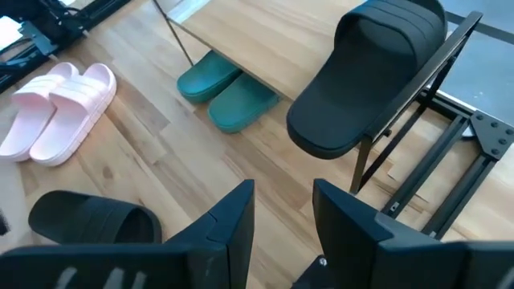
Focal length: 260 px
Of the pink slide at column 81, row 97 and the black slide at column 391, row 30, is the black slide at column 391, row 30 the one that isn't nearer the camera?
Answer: no
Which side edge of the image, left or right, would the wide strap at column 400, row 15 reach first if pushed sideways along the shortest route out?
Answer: right
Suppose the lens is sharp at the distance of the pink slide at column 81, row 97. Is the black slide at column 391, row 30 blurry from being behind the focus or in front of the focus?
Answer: in front of the focus
